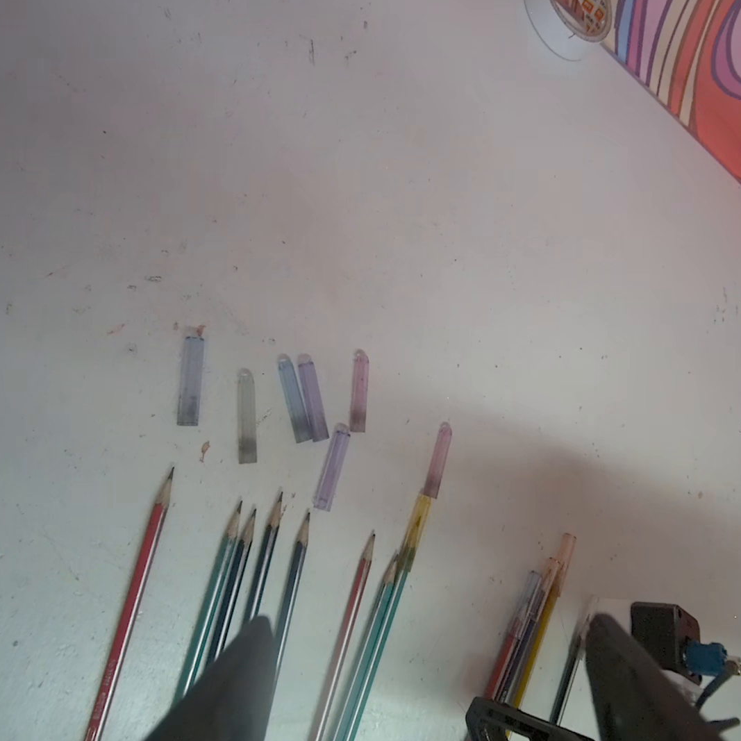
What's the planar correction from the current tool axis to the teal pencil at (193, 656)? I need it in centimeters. left: 12.5 cm, down: 14.6 cm
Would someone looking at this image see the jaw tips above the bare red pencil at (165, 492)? no
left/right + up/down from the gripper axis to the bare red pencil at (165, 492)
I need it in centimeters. left: 14.0 cm, down: 7.4 cm
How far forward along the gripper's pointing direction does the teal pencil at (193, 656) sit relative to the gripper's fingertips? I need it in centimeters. 9.6 cm
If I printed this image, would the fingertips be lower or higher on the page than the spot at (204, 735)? higher
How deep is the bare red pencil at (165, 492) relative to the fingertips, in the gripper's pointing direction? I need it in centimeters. 13.3 cm
